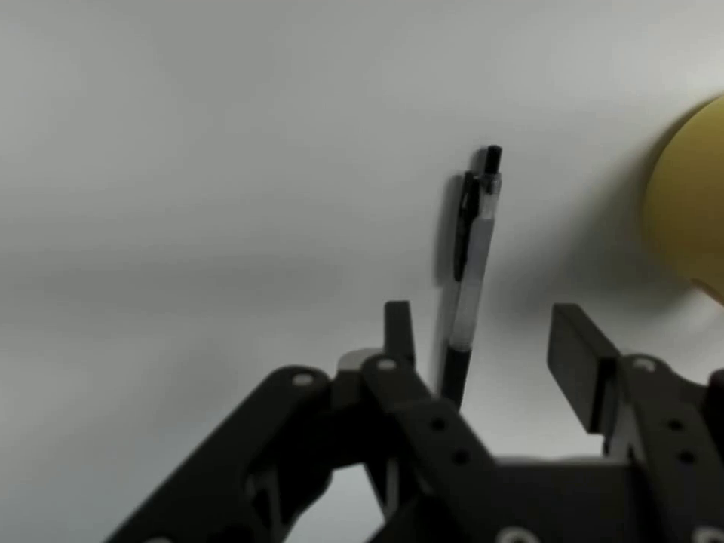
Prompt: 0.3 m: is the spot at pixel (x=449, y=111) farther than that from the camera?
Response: No

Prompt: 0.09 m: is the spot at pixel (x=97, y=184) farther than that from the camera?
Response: Yes

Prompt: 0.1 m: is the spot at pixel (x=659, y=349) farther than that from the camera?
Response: Yes

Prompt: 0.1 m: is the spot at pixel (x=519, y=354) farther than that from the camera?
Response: Yes

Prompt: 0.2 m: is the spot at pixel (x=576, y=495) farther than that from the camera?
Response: No

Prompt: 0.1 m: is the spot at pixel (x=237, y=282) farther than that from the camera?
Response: Yes

